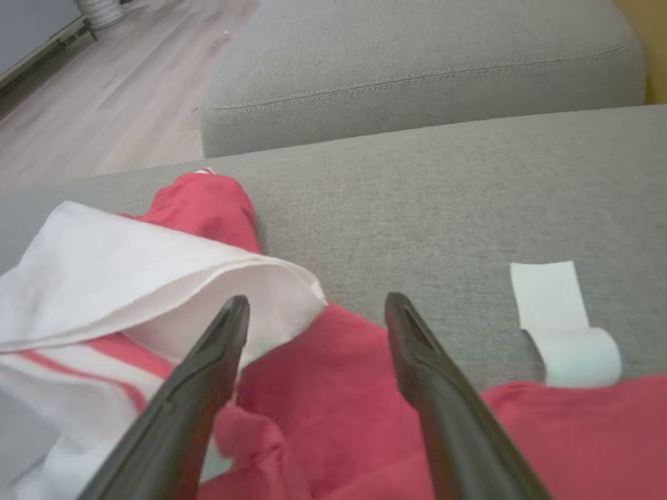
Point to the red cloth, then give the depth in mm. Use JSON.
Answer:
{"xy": [318, 389], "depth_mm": 122}

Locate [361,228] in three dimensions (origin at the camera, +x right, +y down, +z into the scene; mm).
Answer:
(16, -12, 195)

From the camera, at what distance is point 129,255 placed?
5.03 inches

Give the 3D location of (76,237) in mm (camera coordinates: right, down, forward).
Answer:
(-114, -6, 145)

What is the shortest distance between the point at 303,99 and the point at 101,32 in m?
3.084

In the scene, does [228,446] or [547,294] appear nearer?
[228,446]

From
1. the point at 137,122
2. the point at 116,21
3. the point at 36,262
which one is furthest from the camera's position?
the point at 116,21

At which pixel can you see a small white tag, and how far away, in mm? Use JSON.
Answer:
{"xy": [554, 319], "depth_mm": 139}

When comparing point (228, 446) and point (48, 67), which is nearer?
point (228, 446)

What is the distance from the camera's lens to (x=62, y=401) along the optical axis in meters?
0.097

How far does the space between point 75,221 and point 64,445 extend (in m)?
0.100

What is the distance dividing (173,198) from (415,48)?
34.6 centimetres

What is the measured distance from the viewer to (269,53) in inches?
18.67

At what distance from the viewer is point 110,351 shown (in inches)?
4.04

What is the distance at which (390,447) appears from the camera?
0.110 metres

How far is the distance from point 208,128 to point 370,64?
0.230 meters

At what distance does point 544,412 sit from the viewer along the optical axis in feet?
0.361

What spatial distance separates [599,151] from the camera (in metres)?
0.214

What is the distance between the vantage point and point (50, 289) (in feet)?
0.405
